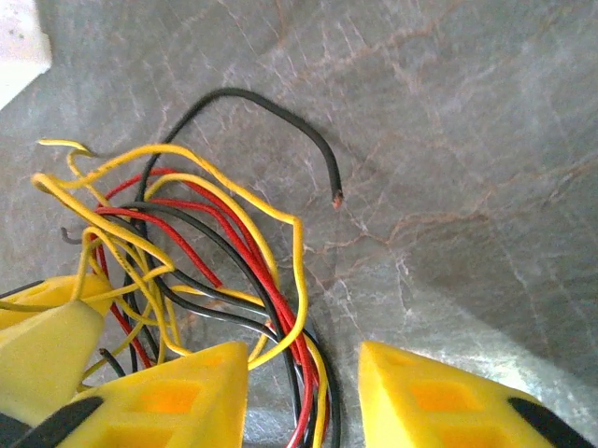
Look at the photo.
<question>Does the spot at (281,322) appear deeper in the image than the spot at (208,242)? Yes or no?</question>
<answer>No</answer>
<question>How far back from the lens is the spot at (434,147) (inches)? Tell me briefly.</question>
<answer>The spot at (434,147) sits 4 inches from the camera.</answer>
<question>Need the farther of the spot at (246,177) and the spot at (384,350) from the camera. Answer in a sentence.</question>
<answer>Comparing the spot at (246,177) with the spot at (384,350), the object at greater depth is the spot at (246,177).</answer>
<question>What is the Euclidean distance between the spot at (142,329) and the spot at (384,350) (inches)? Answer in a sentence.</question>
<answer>The real-world distance between the spot at (142,329) and the spot at (384,350) is approximately 7 inches.</answer>
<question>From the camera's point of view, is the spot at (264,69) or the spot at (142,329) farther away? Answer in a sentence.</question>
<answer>Ranking the spot at (142,329) and the spot at (264,69) by depth, the farther comes out as the spot at (142,329).</answer>
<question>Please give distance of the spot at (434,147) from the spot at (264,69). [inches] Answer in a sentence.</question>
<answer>From the spot at (434,147) to the spot at (264,69) it is 3 inches.</answer>
